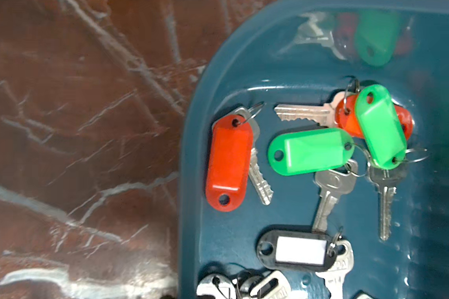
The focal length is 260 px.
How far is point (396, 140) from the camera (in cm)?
14.8
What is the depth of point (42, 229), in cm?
13.9
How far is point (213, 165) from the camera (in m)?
0.139
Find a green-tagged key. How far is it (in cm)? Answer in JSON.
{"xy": [310, 150], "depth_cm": 14.5}
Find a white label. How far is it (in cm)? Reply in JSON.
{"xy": [295, 250], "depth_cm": 15.0}
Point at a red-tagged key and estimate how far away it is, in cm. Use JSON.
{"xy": [232, 142], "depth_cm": 13.8}
